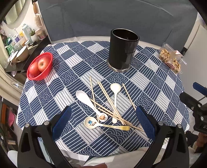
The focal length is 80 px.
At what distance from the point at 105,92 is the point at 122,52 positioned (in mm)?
156

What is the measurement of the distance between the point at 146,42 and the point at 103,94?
50.9 cm

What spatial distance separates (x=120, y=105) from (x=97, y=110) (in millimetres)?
84

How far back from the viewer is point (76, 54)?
398 millimetres

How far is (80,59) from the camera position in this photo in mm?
378

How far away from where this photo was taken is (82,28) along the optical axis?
435mm

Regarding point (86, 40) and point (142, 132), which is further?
point (86, 40)

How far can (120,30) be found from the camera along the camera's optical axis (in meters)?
0.260

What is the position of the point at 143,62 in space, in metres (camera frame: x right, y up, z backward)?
(0.220, 0.119, -0.384)

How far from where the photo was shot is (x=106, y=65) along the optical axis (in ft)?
1.192

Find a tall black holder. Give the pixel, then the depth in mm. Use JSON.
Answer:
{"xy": [123, 50], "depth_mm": 247}

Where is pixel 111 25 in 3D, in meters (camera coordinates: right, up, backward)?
(0.055, 0.376, -0.406)

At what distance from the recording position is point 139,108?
100mm

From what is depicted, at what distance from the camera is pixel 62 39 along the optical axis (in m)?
0.505

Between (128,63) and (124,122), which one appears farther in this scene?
(128,63)

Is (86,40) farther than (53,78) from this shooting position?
Yes

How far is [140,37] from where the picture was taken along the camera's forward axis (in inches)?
17.84

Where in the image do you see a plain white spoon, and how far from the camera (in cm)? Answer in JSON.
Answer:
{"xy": [115, 90], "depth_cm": 29.2}

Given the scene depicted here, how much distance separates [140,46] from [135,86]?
0.323 meters

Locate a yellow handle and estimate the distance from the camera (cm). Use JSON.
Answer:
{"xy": [122, 127], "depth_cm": 23.4}
